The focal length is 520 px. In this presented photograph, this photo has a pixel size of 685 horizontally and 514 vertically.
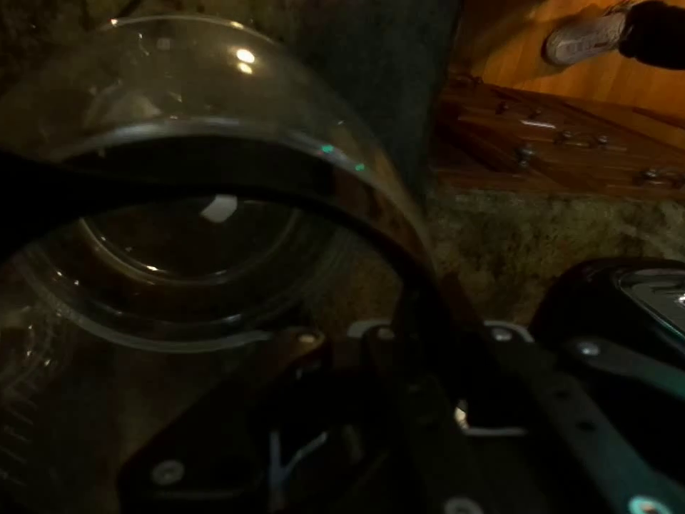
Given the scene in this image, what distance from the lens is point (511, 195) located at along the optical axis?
0.483 m

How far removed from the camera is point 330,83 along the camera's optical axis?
36.3cm

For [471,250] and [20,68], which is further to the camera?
[471,250]

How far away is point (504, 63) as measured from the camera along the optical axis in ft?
4.310

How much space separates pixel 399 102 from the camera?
38.8 centimetres

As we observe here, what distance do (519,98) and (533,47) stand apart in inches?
9.76

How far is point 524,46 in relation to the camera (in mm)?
1318

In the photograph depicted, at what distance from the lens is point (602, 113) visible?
1216 mm

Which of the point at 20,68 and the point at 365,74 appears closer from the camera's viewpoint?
the point at 20,68

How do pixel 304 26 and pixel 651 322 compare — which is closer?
pixel 304 26

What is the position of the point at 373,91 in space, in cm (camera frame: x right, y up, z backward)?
(2.2, 11.9, -37.7)

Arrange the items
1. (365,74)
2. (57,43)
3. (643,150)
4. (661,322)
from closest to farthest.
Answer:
(57,43) < (365,74) < (661,322) < (643,150)

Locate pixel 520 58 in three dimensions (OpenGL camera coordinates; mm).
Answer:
(444, 496, -1325)

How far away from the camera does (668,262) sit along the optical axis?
22.50 inches

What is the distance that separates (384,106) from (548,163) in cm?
38.6

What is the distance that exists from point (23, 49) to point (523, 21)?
131.3cm

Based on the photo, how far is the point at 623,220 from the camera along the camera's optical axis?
0.547 metres

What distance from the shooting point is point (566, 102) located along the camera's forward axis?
1.278m

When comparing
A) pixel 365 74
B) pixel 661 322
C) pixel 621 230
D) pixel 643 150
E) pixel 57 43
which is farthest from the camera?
pixel 643 150

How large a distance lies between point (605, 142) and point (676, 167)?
0.122 meters

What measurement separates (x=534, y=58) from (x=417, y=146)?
1096 millimetres

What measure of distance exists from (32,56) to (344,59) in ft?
0.627

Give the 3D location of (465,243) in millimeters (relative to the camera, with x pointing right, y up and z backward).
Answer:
(113, 12, -487)
